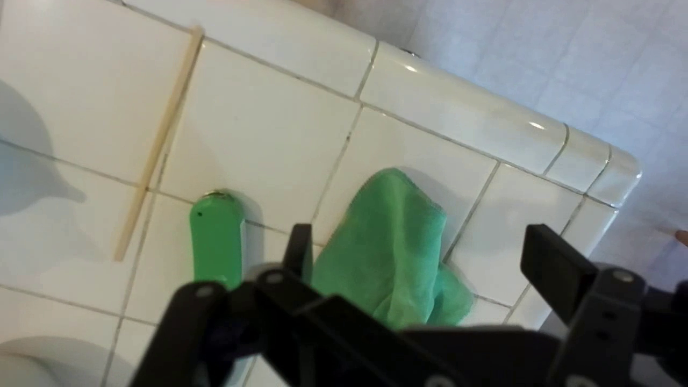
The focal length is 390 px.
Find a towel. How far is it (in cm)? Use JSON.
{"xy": [378, 266], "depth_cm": 31.1}
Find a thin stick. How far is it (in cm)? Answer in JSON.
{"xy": [196, 31], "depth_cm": 24.8}
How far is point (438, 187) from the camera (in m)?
0.295
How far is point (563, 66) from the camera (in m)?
1.195
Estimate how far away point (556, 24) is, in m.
1.152
